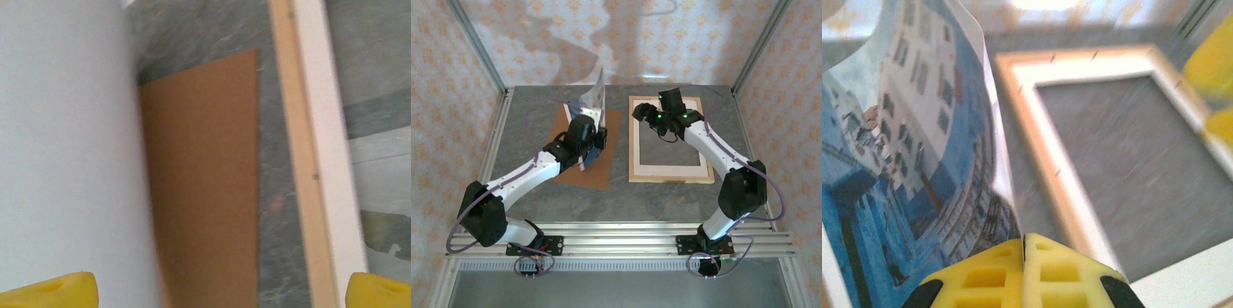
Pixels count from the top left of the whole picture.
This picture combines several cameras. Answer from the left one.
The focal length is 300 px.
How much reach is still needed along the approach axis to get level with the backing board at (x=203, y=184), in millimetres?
246 millimetres
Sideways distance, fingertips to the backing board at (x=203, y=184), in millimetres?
22 millimetres left
